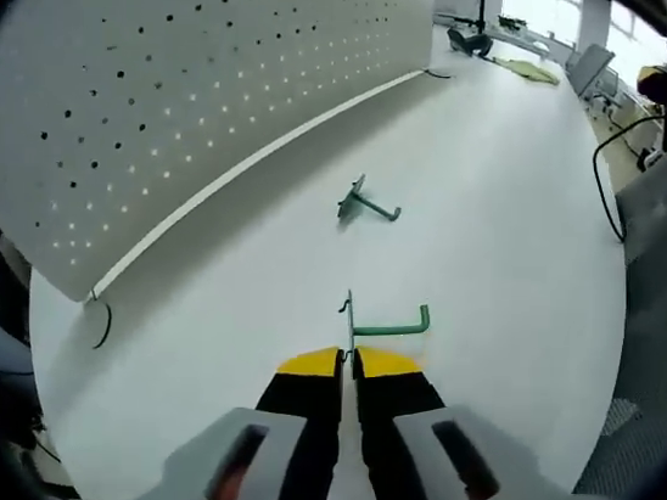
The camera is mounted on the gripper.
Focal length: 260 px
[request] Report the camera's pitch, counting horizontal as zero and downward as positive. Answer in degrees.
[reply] 55°
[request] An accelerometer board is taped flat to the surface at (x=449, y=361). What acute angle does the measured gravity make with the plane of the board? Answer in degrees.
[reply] 90°
